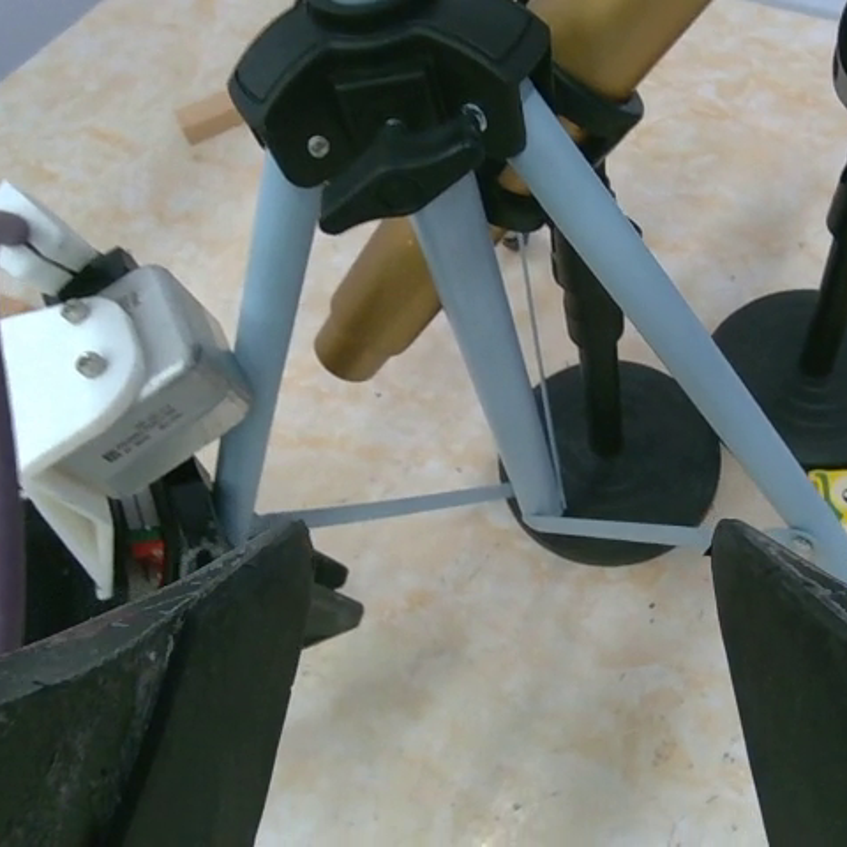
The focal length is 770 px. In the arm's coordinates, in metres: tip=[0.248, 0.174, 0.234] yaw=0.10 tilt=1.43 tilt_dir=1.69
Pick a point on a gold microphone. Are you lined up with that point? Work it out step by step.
Gold microphone: at (616, 36)
Going straight down, the gripper lands at: (583, 738)
Gap right in the picture: about 0.029 m
Gap up in the picture: about 0.140 m
Picture right, in the arm's axes = (cos(yaw), sin(yaw)) = (cos(0.10), sin(0.10)) = (0.995, 0.100)
Picture up, in the arm's axes = (-sin(yaw), cos(yaw)) = (-0.100, 0.995)
Move = gap right * picture right + gap up * picture up = 0.029 * (0.995, 0.100) + 0.140 * (-0.100, 0.995) = (0.015, 0.142) m
Target = tip + move = (0.248, 0.174) + (0.015, 0.142) = (0.263, 0.316) m
Length of the move = sqrt(0.015^2 + 0.142^2) = 0.143 m
Lined up (within 0.02 m)? 0.143 >= 0.02, so no
